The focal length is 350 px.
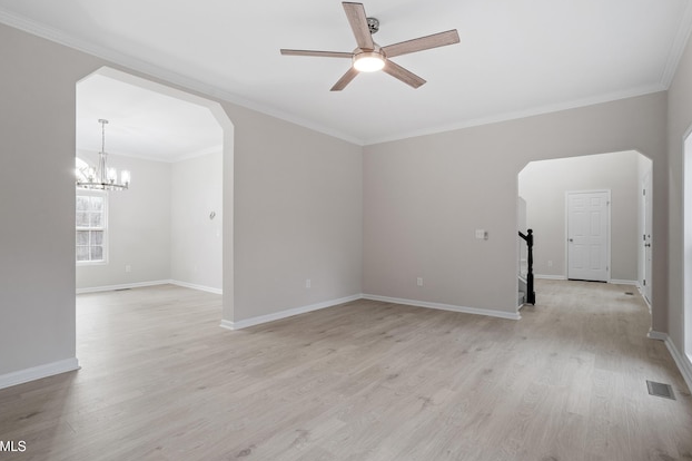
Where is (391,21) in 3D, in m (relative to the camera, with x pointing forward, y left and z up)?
(2.66, -0.34, 1.56)

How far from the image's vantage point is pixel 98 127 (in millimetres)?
5493

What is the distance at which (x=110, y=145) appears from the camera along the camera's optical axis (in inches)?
262

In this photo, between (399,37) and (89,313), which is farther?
(89,313)

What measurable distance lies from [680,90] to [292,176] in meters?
4.15

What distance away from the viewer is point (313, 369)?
9.93ft

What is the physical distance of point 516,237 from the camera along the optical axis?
15.5 ft

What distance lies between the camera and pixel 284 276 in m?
4.84

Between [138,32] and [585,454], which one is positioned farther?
[138,32]

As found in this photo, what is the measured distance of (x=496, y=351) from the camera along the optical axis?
3.48 m

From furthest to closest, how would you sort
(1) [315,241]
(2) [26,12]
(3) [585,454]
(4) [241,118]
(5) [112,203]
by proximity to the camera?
1. (5) [112,203]
2. (1) [315,241]
3. (4) [241,118]
4. (2) [26,12]
5. (3) [585,454]

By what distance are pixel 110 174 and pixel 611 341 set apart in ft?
23.7

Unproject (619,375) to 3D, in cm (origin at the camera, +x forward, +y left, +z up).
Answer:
(289, -222, -118)

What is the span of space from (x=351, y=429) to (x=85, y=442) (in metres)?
1.47

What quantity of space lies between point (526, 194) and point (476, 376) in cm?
731

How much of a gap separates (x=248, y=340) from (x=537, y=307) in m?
4.29

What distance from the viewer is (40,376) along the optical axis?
2.74 m

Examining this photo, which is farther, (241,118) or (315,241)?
(315,241)

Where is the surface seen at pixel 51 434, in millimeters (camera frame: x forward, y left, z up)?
(2020, 1674, -1162)

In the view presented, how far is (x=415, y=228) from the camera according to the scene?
221 inches

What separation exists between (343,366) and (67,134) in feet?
9.88

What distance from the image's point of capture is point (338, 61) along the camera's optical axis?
10.8ft

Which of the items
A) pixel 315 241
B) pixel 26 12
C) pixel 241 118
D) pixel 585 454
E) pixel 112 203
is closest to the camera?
pixel 585 454
